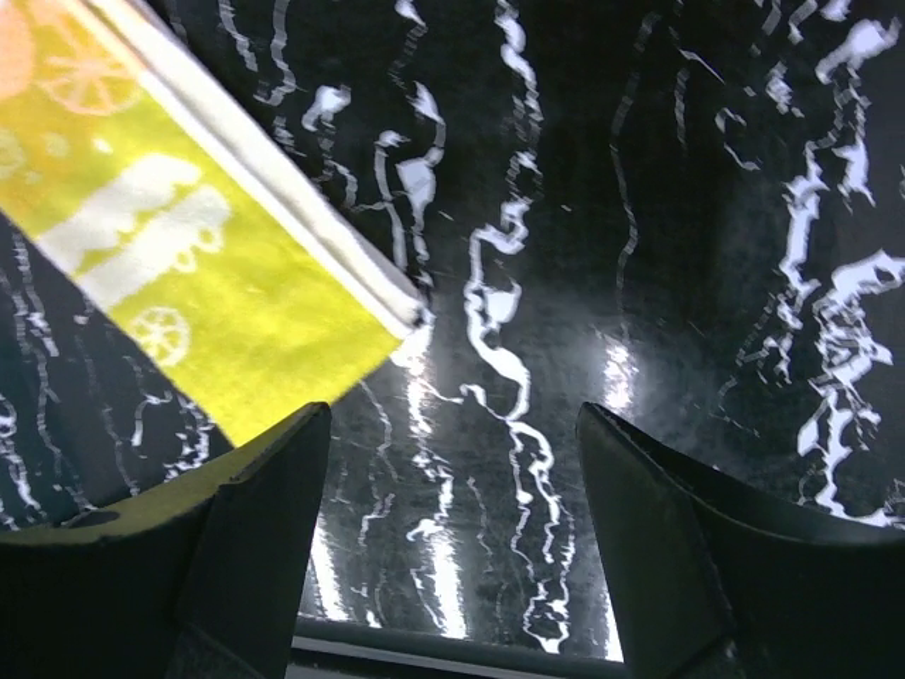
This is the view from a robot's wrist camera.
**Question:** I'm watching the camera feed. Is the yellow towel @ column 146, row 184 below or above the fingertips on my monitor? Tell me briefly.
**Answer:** The yellow towel @ column 146, row 184 appears above the fingertips in the picture.

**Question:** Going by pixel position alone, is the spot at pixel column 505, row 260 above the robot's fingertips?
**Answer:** Yes.

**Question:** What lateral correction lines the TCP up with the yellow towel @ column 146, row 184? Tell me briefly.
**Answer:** 136 millimetres to the left, more or less.

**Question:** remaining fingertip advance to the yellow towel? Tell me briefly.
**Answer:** Looks like 131 millimetres.

